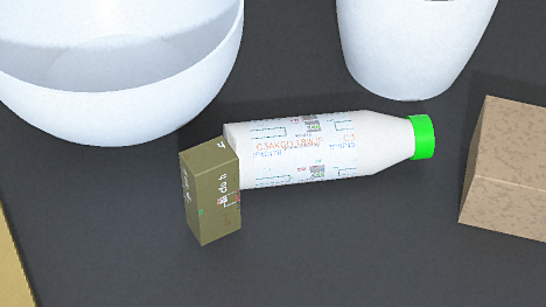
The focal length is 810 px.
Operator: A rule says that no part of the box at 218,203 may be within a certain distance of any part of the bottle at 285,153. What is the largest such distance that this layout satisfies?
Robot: Around 0.5 centimetres
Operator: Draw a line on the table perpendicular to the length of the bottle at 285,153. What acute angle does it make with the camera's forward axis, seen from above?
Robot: Around 9°
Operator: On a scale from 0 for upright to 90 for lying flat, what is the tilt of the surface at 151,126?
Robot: Around 17°
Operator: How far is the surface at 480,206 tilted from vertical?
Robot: Around 0°
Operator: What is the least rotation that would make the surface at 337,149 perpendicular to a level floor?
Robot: Around 44°
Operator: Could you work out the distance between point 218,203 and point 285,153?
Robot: Around 5.6 centimetres
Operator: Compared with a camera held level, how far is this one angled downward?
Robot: Around 50°
